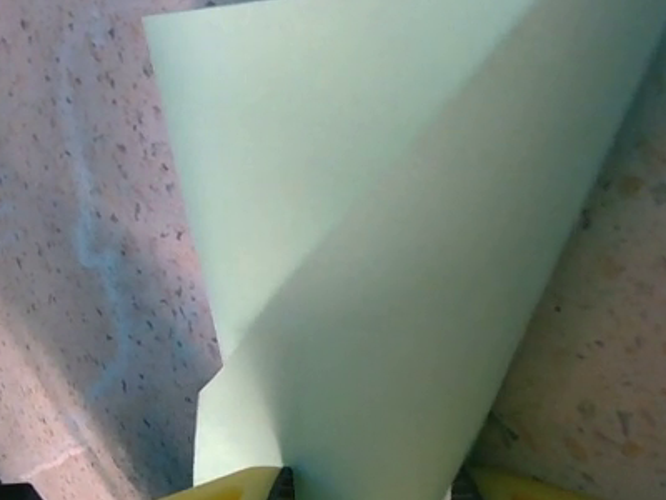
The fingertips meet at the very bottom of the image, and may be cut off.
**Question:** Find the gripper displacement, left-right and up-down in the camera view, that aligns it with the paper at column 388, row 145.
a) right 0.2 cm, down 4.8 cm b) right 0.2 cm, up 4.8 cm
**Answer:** b

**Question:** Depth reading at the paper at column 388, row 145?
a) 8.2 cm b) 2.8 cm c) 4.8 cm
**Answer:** a

